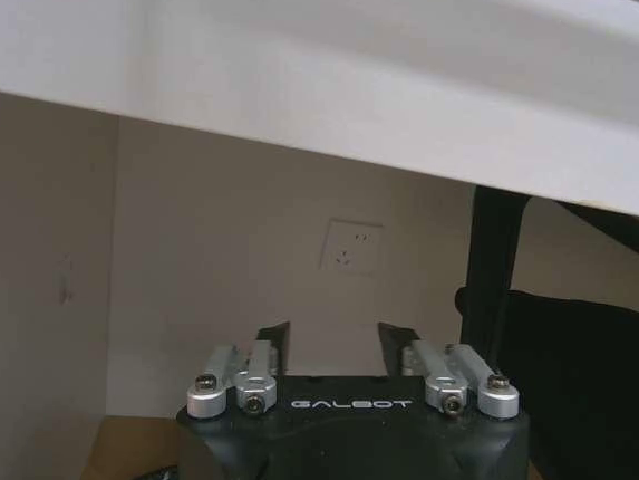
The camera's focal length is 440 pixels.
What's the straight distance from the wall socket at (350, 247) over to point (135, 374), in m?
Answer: That's roughly 0.376 m.
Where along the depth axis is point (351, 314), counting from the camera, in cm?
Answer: 68.9 cm or so.
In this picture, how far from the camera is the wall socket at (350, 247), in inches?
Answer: The wall socket at (350, 247) sits about 25.9 in away.
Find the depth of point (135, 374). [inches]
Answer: Maybe 25.7 in.
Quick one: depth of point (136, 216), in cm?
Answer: Maybe 58.7 cm.
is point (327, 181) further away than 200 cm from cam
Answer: nope
